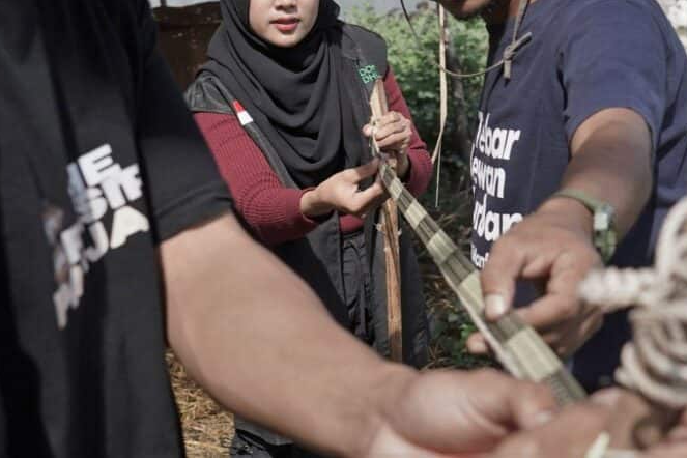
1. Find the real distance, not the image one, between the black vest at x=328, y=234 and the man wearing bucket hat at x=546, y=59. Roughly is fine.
about 82 centimeters
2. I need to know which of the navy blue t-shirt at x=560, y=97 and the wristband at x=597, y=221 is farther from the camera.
the navy blue t-shirt
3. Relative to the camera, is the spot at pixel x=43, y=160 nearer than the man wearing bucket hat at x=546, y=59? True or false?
true
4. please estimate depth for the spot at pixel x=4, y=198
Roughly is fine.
about 125 centimeters
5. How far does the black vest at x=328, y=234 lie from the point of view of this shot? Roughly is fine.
about 251 centimeters
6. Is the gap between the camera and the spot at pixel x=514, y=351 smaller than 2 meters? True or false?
true
